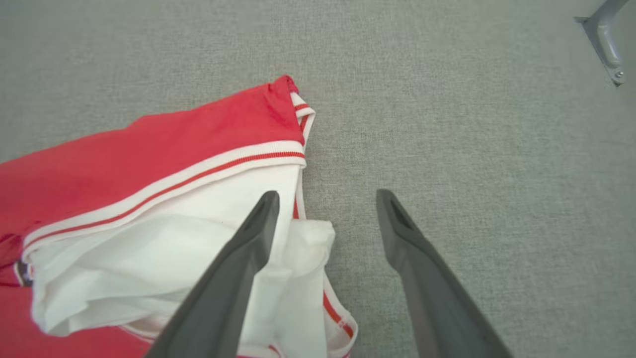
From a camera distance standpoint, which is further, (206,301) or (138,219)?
(138,219)

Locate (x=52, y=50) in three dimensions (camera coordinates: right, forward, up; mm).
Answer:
(-235, 202, 114)

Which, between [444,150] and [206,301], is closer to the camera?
[206,301]

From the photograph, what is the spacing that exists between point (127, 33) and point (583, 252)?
376 mm

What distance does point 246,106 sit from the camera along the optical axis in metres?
0.167

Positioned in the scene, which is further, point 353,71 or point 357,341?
point 353,71

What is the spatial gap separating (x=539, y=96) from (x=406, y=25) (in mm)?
117

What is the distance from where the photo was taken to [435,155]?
6.37 inches

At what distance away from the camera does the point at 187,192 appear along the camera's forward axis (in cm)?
14.7

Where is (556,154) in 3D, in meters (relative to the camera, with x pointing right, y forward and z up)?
(0.166, 0.163, 0.017)

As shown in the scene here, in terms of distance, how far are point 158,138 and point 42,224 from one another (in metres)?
0.085

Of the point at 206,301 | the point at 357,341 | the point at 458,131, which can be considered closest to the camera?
the point at 206,301

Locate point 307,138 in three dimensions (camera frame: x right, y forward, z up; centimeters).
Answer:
(-0.6, 16.6, 2.7)

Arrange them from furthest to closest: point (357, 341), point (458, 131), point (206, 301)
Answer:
point (458, 131), point (357, 341), point (206, 301)

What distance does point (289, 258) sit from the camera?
130 millimetres

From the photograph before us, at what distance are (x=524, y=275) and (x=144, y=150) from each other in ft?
0.810

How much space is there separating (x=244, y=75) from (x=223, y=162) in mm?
76

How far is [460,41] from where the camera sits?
0.195 metres

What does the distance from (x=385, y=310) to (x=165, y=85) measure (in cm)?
21.4

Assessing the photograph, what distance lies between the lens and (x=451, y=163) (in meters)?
0.160

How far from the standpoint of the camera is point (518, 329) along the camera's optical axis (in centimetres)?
13.1

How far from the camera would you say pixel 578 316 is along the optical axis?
13.2cm

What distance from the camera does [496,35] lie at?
198 mm
